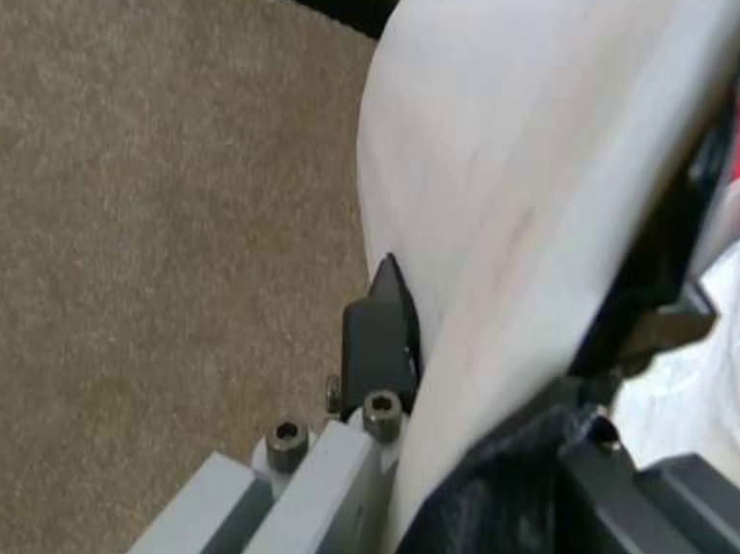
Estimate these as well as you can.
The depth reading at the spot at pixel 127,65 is 380 millimetres.
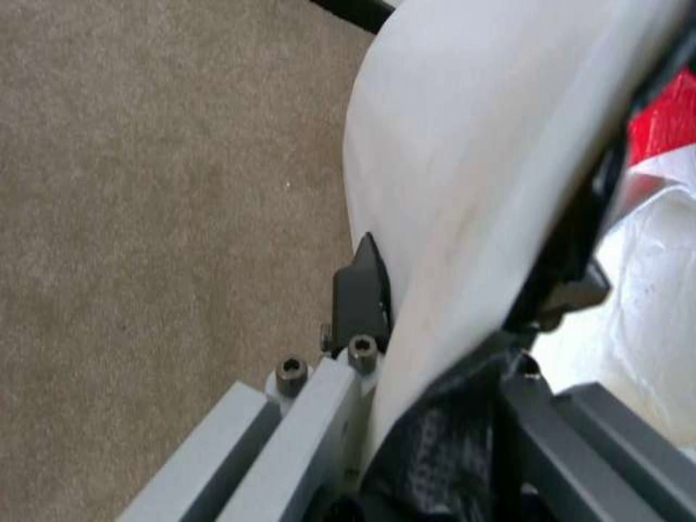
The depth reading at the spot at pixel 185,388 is 380 millimetres.
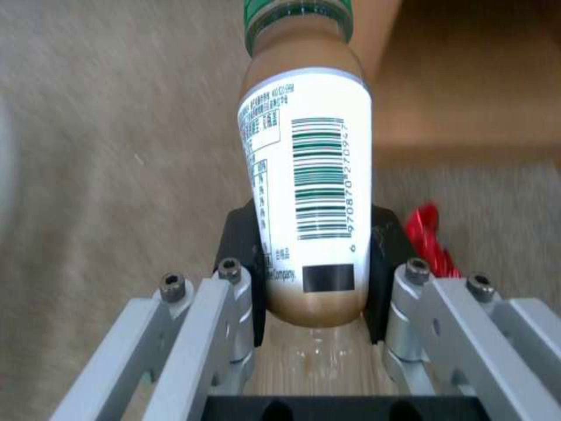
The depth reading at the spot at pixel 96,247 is 361 millimetres.
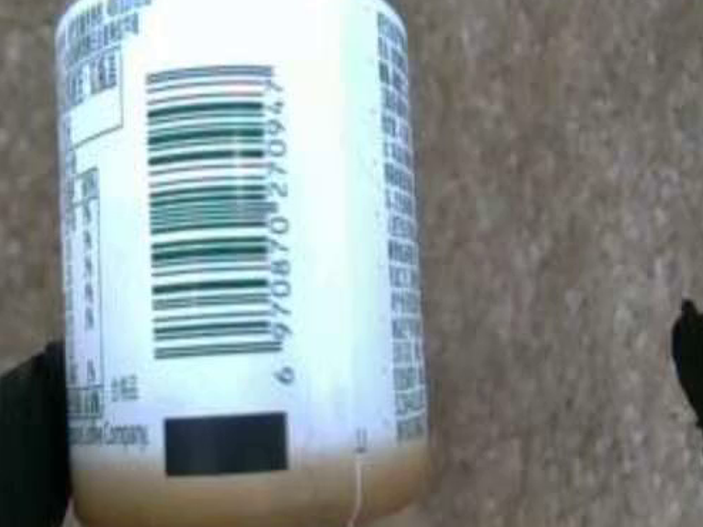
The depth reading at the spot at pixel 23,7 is 135 millimetres.
